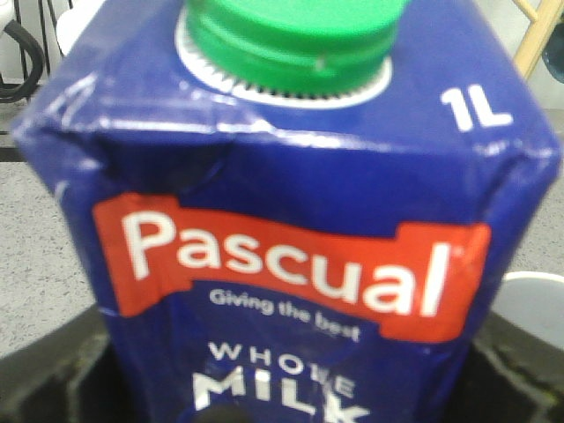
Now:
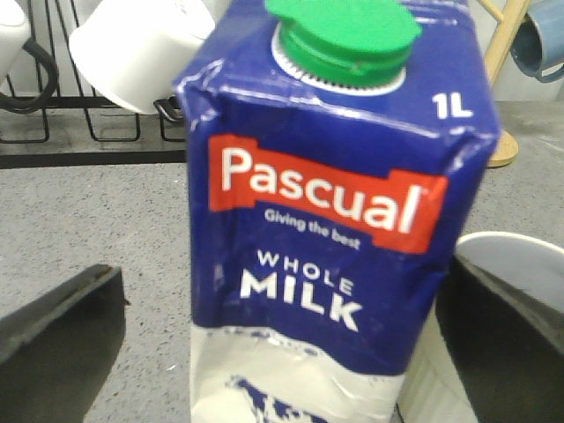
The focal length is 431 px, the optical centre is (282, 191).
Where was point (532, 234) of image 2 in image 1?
[560, 260]
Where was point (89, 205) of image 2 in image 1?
hidden
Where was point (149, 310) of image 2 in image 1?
hidden
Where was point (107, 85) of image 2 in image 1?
hidden
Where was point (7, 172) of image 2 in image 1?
out of view
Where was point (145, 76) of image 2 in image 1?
hidden
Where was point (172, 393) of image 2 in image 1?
out of view
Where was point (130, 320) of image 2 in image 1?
hidden
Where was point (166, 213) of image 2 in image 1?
hidden
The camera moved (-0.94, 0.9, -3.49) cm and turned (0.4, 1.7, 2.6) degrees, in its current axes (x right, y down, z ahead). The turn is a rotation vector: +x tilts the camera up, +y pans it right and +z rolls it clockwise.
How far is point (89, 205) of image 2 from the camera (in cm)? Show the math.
In image 1: hidden, so can't triangulate
Estimated depth ~ 35.5 cm
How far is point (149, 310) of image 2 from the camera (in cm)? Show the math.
In image 1: hidden, so can't triangulate
Estimated depth ~ 27.6 cm
